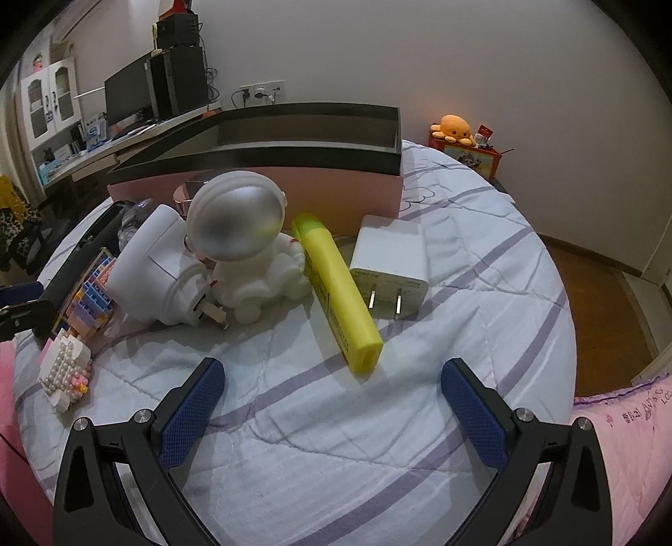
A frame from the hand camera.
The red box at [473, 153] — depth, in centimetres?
90.7

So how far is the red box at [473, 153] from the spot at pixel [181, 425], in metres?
1.251

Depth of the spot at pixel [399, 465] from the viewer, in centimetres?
7.5

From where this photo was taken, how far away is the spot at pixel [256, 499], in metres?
0.066

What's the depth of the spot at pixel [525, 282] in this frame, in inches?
5.4

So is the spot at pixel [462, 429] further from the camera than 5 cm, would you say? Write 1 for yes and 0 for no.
1

